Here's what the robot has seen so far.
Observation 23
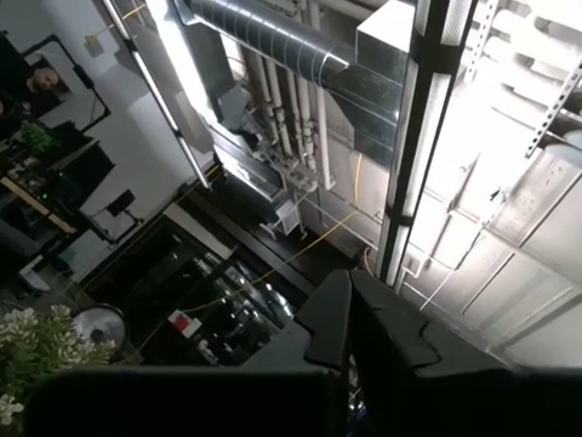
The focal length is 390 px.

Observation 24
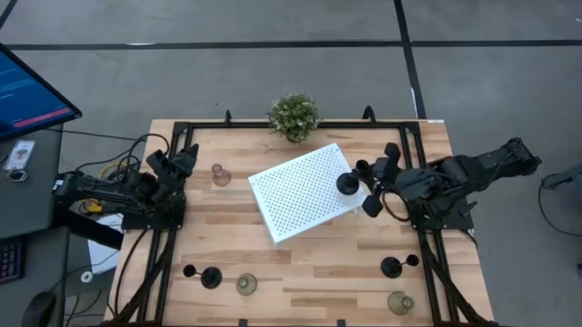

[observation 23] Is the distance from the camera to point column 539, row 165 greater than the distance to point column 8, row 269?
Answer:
Nope
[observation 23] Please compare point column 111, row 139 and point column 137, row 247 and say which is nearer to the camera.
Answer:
point column 111, row 139
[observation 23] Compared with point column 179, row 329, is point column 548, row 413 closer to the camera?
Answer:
Yep
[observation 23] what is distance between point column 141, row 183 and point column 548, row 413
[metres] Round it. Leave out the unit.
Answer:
4.5
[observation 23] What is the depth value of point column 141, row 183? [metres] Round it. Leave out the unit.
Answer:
4.2
